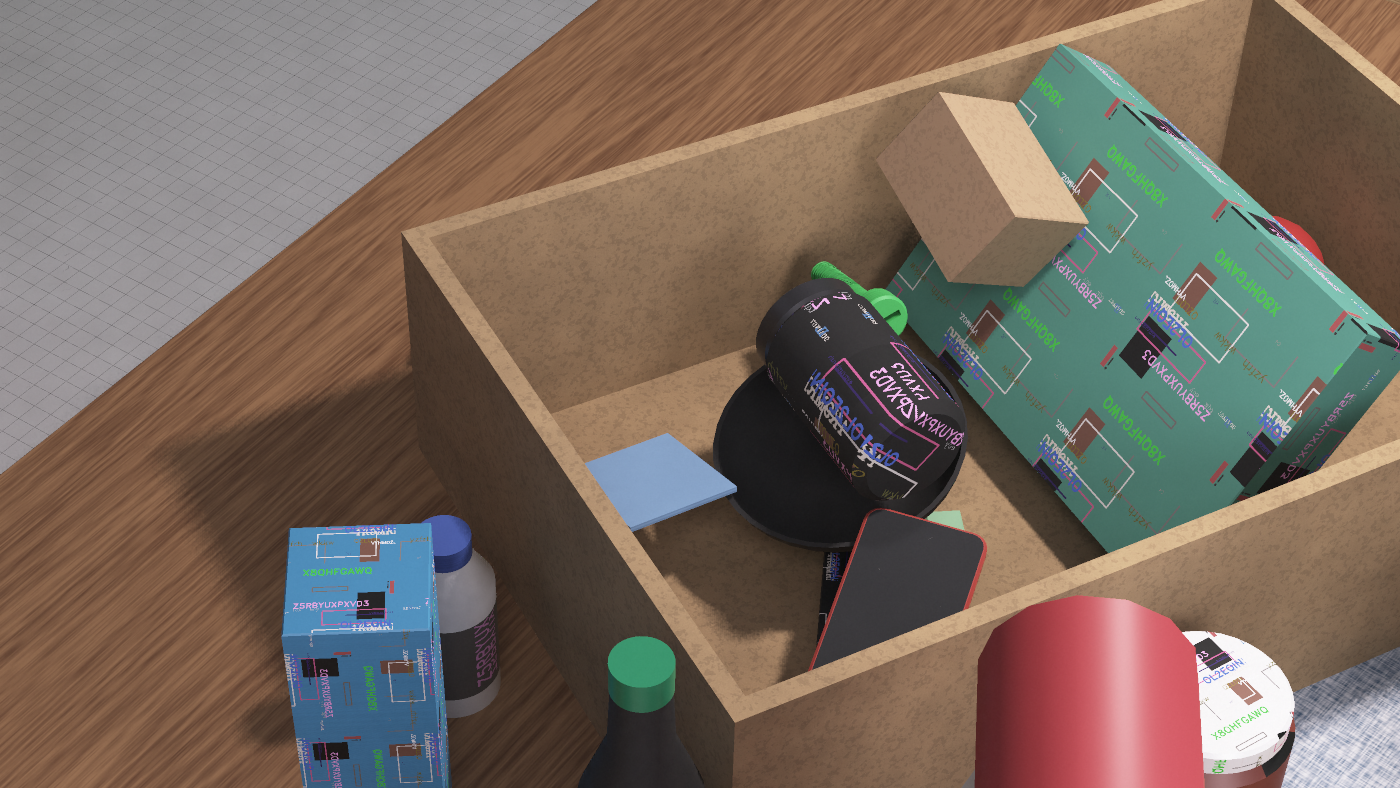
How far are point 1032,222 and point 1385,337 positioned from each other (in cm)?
21.2

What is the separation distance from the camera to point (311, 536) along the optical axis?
46.90 inches

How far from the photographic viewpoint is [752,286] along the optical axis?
157.4 cm

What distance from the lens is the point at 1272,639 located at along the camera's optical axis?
135.8 cm

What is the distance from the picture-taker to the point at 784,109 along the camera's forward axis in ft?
5.90

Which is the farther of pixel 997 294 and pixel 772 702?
pixel 997 294

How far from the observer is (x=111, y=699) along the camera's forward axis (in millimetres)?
1390

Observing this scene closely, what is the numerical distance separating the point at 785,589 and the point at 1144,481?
0.702 ft

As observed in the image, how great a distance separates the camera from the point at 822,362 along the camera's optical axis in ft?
4.57

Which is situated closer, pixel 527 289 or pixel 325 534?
pixel 325 534

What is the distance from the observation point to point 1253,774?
121.9 cm

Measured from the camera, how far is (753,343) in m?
1.61

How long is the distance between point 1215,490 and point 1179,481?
2.5 cm

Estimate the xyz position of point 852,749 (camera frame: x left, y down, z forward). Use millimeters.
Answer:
(-74, 173, 1228)

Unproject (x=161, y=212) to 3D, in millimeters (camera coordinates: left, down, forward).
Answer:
(571, -192, 2669)

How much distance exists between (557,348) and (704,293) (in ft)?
0.33

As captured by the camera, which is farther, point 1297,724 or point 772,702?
point 1297,724
